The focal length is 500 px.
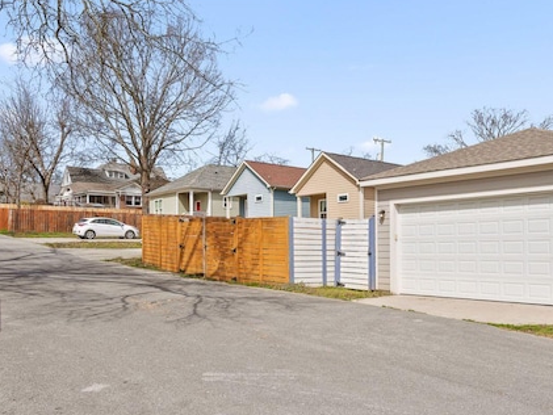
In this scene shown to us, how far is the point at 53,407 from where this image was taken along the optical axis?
4.36 meters

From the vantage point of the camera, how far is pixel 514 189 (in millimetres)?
9666

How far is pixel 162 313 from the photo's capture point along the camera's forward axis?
8.86 m

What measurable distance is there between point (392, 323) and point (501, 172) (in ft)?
13.8

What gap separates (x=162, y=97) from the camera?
101 feet

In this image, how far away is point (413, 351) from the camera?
20.1 feet

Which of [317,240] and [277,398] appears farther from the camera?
[317,240]

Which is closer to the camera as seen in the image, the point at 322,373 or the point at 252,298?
the point at 322,373

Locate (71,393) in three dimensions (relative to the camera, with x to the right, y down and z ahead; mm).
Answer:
(-1820, 1669, 4718)

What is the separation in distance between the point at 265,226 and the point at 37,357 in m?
8.28

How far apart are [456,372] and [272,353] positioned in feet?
6.97

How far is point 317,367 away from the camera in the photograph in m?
5.43

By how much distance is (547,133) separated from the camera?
36.9ft

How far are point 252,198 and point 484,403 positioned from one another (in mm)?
25972

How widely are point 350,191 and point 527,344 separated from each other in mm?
16522

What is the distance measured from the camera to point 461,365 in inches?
214

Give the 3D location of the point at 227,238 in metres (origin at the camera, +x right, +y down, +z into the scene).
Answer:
(-1.39, 0.91, 14.95)

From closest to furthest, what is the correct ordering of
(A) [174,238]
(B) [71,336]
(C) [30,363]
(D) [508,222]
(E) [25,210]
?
(C) [30,363] → (B) [71,336] → (D) [508,222] → (A) [174,238] → (E) [25,210]

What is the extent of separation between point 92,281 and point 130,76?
17.6 feet

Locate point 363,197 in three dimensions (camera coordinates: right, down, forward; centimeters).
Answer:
(381, -43, 2174)

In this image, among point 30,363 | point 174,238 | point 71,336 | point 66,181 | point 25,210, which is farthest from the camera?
point 66,181

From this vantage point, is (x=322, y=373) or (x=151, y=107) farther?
(x=151, y=107)

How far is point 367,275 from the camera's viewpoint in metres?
12.4
